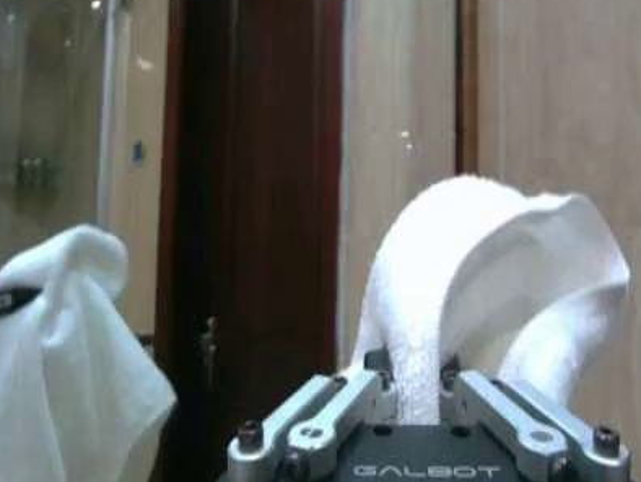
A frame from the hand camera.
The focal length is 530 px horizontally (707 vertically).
[request] i need the depth for the spot at pixel (88, 163)
Tell me briefly.
[reply] Approximately 1.99 m.
[request] Please tell me the depth of the spot at pixel (46, 201) as seen from the camera. Tell me briefly.
[reply] Looks like 2.00 m.
[request] distance camera the spot at pixel (636, 176)
Answer in a sentence.
[reply] It's about 0.64 m away.
[request] From the camera's point of view, is the spot at pixel (636, 355) or the spot at pixel (197, 331) farther away? Answer in a sentence.
[reply] I'd go with the spot at pixel (197, 331).
[request] Which is at less depth: the spot at pixel (217, 401) or the spot at pixel (345, 7)? Answer in a sentence.
[reply] That would be the spot at pixel (345, 7).
[request] Measure the spot at pixel (217, 401) to the spot at pixel (197, 331), straight line. Tell me briefly.
[reply] Straight line: 0.16 m.
